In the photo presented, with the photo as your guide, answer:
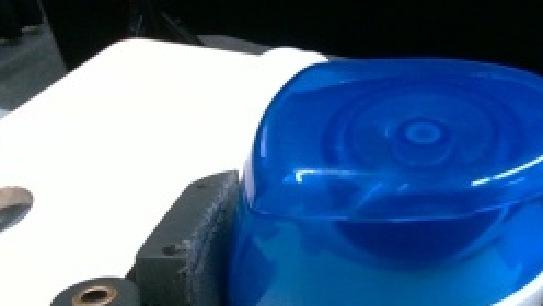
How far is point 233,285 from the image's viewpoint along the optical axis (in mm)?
80

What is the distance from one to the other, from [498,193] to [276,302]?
0.118 ft

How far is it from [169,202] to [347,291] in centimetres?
26.9

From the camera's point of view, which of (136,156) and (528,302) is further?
(136,156)

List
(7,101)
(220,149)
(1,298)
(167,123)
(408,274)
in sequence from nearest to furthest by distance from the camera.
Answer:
(408,274) < (1,298) < (220,149) < (167,123) < (7,101)

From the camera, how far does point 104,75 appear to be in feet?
1.525

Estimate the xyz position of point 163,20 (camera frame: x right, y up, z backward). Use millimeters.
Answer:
(-310, 384, -1444)

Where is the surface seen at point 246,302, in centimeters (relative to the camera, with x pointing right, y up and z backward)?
(-0.4, -2.4, -7.7)

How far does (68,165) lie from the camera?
0.365 metres

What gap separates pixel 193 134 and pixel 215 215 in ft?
0.990

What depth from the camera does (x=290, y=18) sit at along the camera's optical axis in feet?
3.705

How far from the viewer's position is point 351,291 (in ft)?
0.217

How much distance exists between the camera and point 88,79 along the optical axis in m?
0.460

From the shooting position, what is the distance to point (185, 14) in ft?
4.839

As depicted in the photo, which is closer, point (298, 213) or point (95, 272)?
point (298, 213)

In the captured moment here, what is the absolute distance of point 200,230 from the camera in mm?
77

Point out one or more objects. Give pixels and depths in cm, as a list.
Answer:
- blue-capped shampoo bottle (399, 208): 6.1 cm

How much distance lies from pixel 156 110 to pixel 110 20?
1151mm
